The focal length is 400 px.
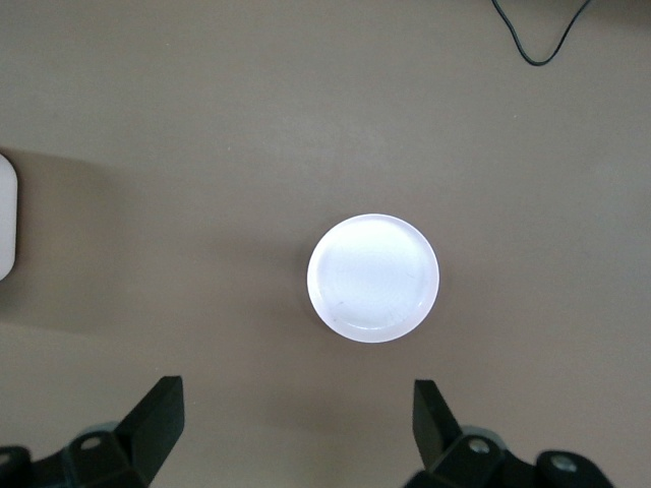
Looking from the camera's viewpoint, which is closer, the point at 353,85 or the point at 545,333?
the point at 353,85

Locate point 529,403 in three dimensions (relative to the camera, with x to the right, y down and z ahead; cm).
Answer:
(30.5, 23.9, 59.1)

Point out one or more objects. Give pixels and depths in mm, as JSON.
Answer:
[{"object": "pink plate", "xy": [373, 277], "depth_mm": 569}]

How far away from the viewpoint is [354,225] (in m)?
0.555

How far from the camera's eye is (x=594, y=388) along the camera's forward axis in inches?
23.07

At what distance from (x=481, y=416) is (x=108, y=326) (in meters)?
0.584

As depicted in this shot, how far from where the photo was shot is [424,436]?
0.426 ft

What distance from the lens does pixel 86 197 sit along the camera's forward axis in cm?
56.9

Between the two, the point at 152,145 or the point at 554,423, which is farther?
the point at 554,423

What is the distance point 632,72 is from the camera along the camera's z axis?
0.528m

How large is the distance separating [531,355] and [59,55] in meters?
0.803

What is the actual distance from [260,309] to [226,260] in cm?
8.8

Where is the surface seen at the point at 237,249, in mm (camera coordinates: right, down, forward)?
(-132, 6, 573)

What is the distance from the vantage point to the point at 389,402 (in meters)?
0.597

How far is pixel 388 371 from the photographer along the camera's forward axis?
1.938 feet

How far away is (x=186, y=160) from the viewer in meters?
0.559

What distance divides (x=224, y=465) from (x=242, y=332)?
0.221 m
